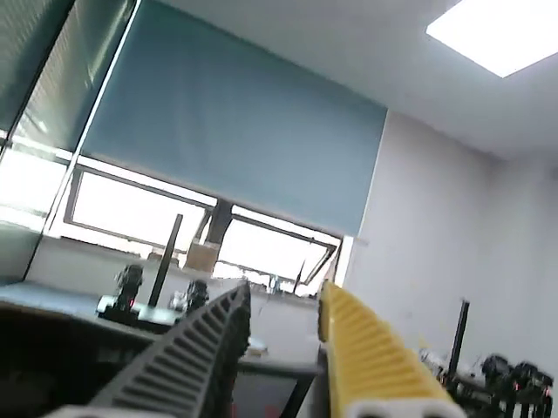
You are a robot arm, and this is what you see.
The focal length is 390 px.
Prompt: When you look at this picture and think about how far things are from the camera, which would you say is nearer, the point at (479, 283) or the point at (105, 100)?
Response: point at (105, 100)

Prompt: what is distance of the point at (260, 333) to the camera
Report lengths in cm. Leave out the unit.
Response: 244

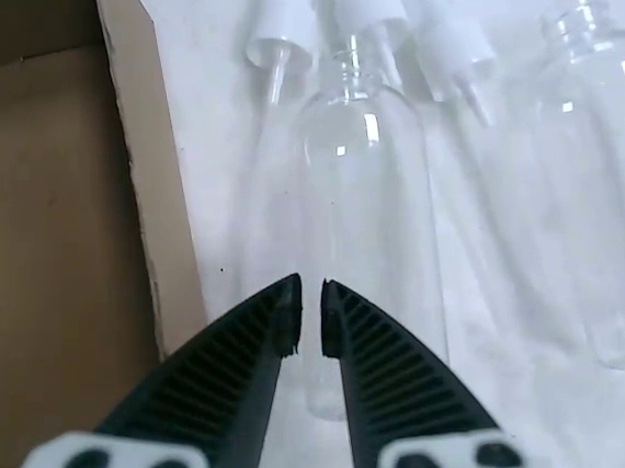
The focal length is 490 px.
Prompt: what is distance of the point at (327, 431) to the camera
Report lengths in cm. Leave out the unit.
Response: 17

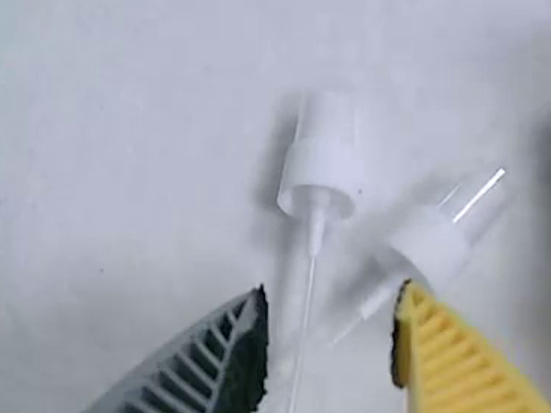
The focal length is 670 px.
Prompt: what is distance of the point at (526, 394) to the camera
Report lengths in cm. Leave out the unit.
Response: 10

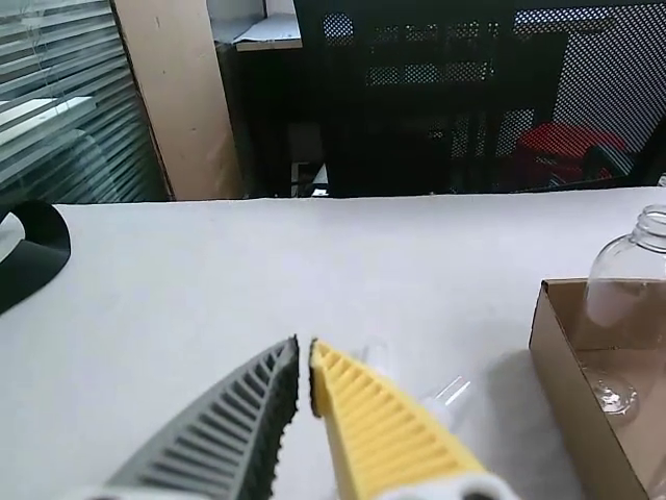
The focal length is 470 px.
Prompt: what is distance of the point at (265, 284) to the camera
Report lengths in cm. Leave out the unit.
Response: 42

